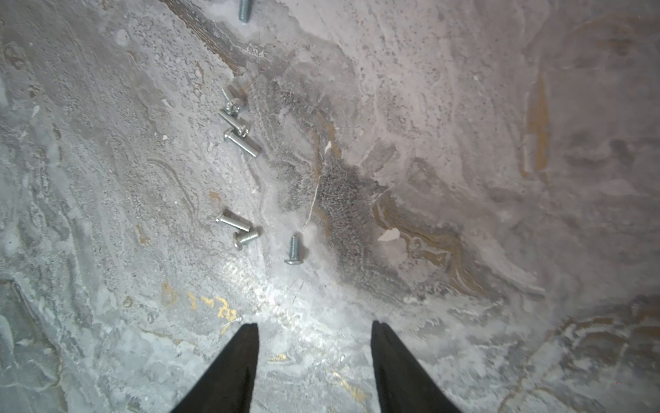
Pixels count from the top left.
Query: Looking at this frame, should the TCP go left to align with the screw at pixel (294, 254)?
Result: yes
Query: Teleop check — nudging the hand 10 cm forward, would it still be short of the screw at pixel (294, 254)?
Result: no
